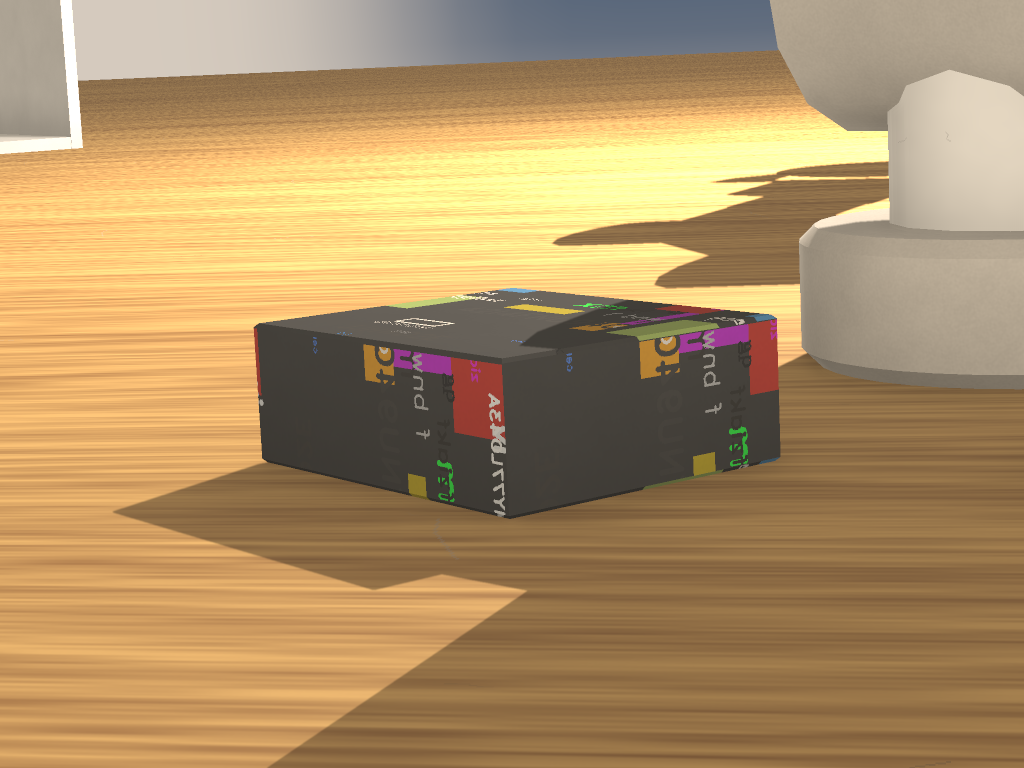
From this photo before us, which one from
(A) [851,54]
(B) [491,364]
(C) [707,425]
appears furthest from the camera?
(A) [851,54]

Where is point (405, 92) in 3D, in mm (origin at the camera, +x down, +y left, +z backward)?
(-406, 148, -3100)

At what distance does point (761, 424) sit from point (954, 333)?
93 millimetres

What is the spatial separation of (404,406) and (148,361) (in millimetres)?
217

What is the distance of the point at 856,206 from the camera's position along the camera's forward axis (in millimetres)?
1009

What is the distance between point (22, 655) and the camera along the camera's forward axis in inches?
13.06

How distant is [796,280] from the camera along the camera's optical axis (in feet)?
2.44

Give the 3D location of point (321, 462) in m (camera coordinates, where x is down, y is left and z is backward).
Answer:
(0.016, 0.039, -0.454)

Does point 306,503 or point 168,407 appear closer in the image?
point 306,503

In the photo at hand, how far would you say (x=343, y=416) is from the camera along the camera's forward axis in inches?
17.52

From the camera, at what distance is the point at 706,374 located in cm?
43.3

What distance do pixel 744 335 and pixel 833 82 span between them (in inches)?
5.53

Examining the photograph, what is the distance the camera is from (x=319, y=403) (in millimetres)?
451

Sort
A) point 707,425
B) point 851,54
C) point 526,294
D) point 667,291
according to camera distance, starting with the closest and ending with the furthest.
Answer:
point 707,425 → point 526,294 → point 851,54 → point 667,291

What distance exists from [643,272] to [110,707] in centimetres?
50.3

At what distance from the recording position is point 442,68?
15.424ft

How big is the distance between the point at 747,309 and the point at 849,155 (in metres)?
0.70

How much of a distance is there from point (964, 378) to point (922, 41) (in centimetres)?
8.1

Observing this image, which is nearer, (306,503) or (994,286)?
(306,503)

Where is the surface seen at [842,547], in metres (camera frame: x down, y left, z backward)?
(0.028, -0.056, -0.374)

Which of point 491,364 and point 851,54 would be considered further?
point 851,54

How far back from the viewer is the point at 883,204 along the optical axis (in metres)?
1.01

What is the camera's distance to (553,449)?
41.1 cm
